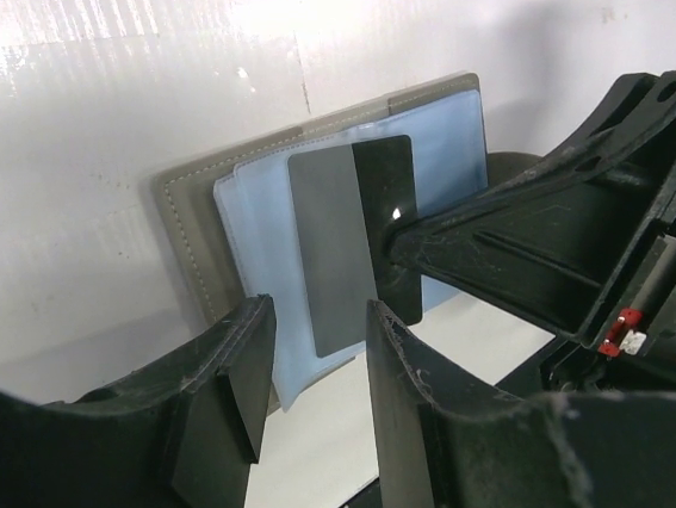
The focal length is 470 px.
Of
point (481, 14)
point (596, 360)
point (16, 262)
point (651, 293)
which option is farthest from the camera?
point (596, 360)

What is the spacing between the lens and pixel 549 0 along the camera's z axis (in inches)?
9.83

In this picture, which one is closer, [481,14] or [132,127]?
[132,127]

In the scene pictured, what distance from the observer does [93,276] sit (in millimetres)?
140

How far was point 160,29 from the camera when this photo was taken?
13.8 centimetres

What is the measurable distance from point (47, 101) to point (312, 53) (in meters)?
0.090

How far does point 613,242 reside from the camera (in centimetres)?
17.3

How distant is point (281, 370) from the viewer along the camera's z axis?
7.28 inches

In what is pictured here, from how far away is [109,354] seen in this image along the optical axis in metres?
0.147

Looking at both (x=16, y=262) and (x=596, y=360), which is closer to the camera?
(x=16, y=262)

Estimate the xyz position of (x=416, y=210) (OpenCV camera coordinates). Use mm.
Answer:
(34, -19, 203)

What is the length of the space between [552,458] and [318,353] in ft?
0.556

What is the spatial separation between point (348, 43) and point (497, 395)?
14.8cm

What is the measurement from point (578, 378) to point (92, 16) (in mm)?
375

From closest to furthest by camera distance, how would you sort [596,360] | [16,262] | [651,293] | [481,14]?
[16,262]
[651,293]
[481,14]
[596,360]

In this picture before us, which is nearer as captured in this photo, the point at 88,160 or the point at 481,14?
the point at 88,160

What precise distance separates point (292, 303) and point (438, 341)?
0.102 metres

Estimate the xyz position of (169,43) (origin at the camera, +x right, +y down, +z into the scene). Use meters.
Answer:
(-0.051, -0.064, 0.140)

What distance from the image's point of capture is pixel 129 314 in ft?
0.488

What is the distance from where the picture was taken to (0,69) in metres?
0.117

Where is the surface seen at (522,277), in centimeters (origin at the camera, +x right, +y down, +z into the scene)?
(7.4, 0.9, 18.7)

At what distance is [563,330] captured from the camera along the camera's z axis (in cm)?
17.9
